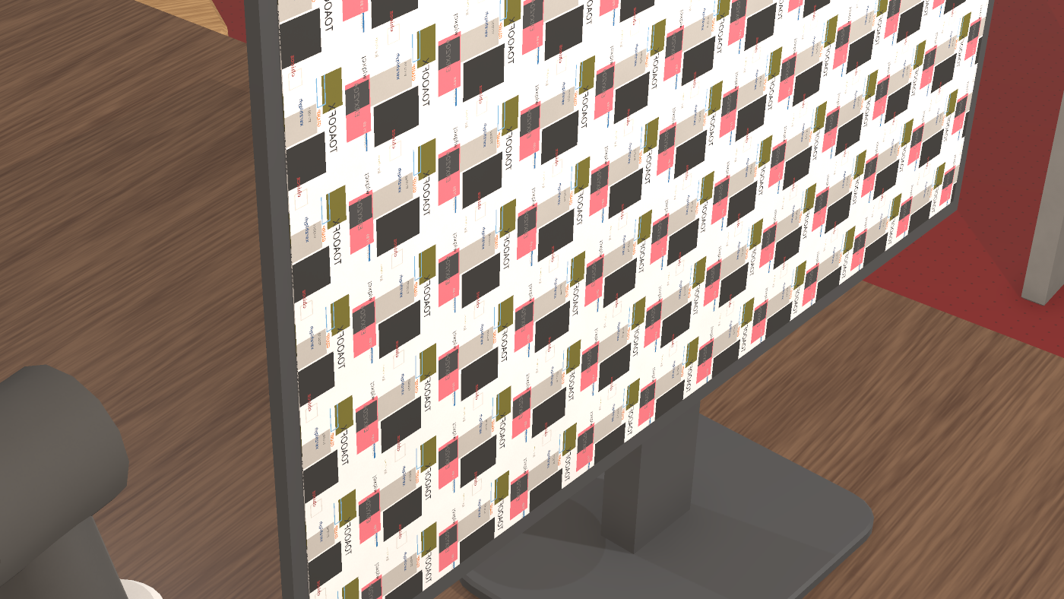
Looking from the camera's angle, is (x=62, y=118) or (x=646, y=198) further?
(x=62, y=118)

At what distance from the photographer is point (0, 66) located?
5.315 feet

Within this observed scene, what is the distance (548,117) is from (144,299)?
1.854ft

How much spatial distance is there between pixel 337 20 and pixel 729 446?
557 millimetres

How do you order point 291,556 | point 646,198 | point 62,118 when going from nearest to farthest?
point 291,556 < point 646,198 < point 62,118

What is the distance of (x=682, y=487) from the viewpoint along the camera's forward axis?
1.13 m

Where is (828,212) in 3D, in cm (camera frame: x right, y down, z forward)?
(17.4, -5.1, 111.2)

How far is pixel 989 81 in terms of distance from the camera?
3.26 m

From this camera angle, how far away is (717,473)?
46.35 inches

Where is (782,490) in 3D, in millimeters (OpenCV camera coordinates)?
(154, 117, 1166)

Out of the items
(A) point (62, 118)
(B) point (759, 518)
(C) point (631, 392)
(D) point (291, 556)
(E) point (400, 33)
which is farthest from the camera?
(A) point (62, 118)

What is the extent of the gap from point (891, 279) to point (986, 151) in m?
0.44

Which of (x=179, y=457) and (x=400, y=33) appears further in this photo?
(x=179, y=457)

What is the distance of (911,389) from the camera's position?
1272mm

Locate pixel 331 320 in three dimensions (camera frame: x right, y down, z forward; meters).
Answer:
(-0.083, 0.009, 0.789)

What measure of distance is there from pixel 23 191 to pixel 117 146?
0.09 metres

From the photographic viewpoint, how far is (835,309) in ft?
4.42

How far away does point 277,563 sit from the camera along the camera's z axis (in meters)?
1.11

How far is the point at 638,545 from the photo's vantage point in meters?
1.11

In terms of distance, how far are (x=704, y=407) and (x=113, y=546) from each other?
390 mm

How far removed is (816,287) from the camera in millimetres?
1140

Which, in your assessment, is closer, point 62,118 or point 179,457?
point 179,457

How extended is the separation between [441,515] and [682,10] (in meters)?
0.27
